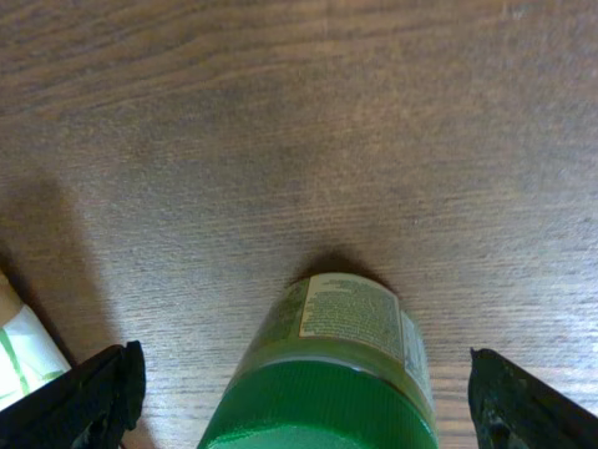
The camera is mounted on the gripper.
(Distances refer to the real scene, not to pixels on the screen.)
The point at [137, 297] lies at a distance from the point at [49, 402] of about 128 mm.
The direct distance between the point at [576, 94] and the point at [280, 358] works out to 125 mm.
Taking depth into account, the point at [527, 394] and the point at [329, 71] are 114 mm apart.
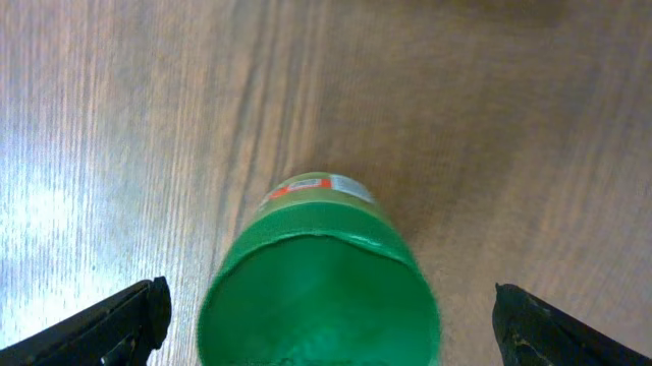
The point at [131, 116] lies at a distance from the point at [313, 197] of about 108 mm.
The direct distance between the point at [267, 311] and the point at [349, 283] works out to 20 mm.
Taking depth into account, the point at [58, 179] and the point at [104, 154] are 27 mm apart.
